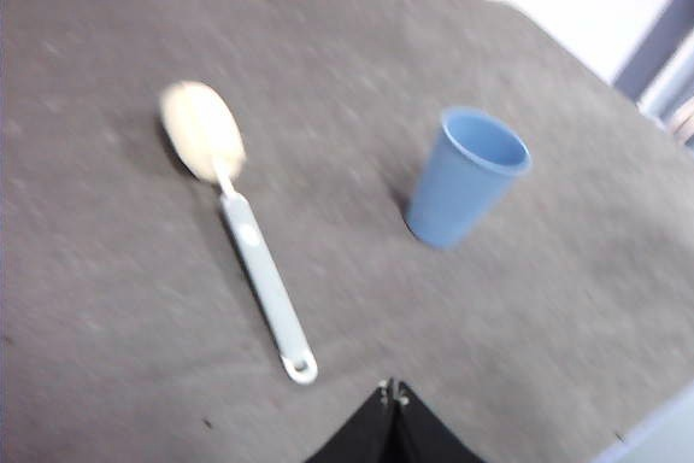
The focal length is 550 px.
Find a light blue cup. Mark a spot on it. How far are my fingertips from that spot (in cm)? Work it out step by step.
Where the fingertips would meet: pixel (393, 400), depth ≈ 13.3 cm
Light blue cup: pixel (478, 169), depth ≈ 44.8 cm
Forward = object depth - fingertip depth = 44.8 - 13.3 = 31.5 cm
Right of the fingertips ≈ 7.0 cm
Down from the fingertips ≈ -12.6 cm
Distance = √(forward² + right² + down²) = √(31.5² + 7.0² + (-12.6)²) = 34.6 cm
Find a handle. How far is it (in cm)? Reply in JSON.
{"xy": [296, 356], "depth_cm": 36.6}
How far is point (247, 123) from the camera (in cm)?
52.6
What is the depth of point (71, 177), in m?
0.40
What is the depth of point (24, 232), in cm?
36.1
